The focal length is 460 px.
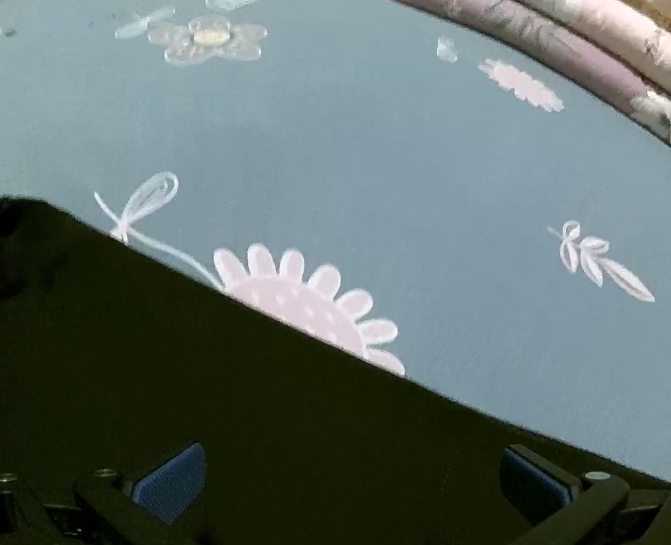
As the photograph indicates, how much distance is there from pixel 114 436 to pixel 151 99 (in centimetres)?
35.1

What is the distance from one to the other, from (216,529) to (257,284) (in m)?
0.154

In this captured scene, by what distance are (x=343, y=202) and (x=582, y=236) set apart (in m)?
0.238

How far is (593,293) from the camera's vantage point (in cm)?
34.9

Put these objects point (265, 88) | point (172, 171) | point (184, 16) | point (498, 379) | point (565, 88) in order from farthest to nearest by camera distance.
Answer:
point (565, 88) → point (184, 16) → point (265, 88) → point (172, 171) → point (498, 379)

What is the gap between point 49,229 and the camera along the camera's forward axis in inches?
10.27

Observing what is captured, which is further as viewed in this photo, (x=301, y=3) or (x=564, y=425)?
(x=301, y=3)

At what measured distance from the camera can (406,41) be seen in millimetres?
668

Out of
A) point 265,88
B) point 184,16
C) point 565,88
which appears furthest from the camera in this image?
point 565,88

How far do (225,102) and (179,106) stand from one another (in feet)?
0.154

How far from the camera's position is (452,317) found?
301 millimetres

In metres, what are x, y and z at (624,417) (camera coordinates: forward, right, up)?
(0.270, 0.209, -0.098)

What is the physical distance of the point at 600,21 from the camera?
69.9cm

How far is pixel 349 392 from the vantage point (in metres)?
0.237

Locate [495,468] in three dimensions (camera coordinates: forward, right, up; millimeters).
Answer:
(221, 88, -105)

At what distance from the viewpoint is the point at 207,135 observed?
39.0cm

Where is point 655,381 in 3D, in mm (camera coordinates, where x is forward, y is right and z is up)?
(298, 261, -79)

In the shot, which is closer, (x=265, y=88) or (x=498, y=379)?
(x=498, y=379)

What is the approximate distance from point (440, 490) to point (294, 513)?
0.076m

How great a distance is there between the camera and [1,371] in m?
0.208

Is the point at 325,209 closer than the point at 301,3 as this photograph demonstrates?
Yes

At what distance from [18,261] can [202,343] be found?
0.144m

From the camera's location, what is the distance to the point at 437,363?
0.899 feet
